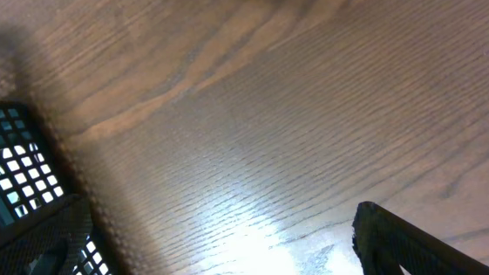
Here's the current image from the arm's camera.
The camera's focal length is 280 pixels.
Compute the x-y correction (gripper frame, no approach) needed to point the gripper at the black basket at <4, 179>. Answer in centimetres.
Go 16.8 centimetres to the left and 6.4 centimetres down.

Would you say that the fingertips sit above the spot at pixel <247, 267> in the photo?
Yes.

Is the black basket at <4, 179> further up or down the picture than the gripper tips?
The black basket at <4, 179> is further up in the picture.

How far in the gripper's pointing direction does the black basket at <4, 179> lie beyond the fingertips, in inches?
Approx. 4.1 inches.

